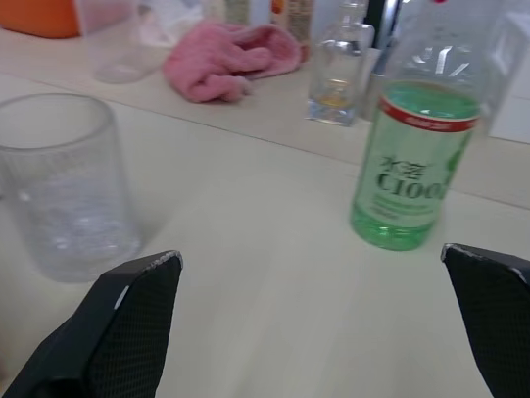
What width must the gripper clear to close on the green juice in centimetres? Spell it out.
Six centimetres.
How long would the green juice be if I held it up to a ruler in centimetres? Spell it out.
Eleven centimetres.
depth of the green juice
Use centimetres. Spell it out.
Twenty-three centimetres.
